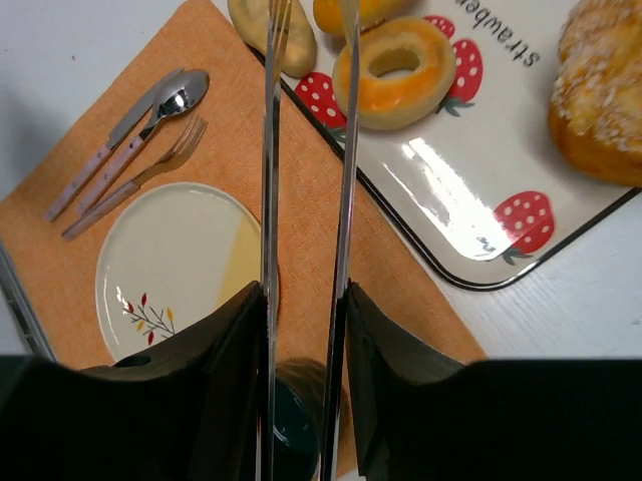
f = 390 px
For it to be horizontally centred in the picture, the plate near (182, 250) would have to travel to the right.
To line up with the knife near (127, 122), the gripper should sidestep left.
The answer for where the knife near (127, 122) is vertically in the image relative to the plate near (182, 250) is up.
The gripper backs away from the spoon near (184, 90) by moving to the right.
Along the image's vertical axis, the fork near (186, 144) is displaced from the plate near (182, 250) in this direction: up.
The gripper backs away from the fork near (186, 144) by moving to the right.
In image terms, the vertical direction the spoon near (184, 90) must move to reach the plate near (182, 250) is down.
